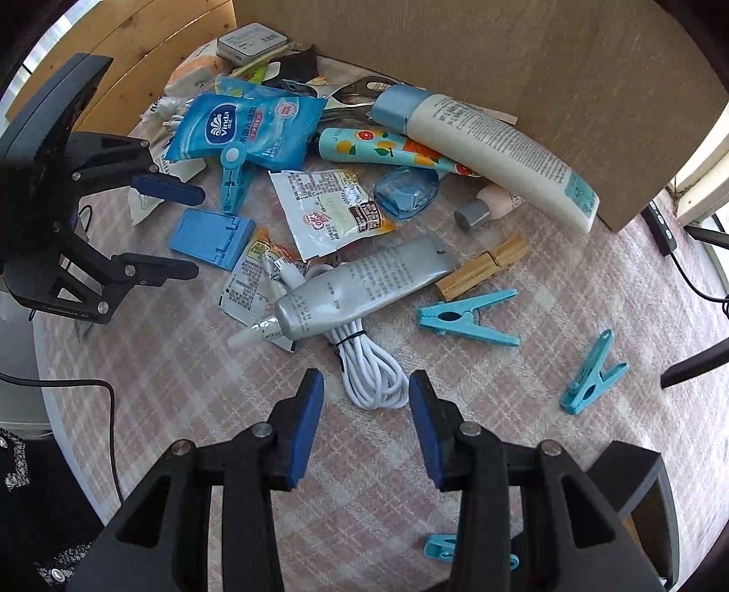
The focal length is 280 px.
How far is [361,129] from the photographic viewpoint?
6.16 inches

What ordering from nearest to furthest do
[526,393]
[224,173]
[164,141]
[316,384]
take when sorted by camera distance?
[316,384] < [526,393] < [224,173] < [164,141]

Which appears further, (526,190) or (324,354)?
(324,354)

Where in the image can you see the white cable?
(372, 369)

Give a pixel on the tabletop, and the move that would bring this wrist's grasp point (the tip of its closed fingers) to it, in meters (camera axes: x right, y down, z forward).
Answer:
[524,410], offset (0.085, 0.023, -0.004)

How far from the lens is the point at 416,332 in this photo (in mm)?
143

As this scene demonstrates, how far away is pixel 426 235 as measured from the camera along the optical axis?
0.490 ft

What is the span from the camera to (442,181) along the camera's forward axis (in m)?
0.160

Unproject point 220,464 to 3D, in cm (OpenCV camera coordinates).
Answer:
(-4.3, 4.9, 6.5)

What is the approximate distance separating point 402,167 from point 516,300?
0.332 feet

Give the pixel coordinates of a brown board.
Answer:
[501,59]

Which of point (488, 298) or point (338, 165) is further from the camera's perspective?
point (338, 165)

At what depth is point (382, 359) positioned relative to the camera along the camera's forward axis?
0.136m

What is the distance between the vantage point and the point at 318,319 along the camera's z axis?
122 millimetres

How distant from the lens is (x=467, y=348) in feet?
0.452

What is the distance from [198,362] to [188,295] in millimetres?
49

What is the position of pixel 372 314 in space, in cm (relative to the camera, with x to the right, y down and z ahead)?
(0.4, 0.7, 14.9)

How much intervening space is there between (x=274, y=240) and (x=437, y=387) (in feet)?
0.423

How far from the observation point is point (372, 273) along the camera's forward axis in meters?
0.133

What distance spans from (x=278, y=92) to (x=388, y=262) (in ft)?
0.624
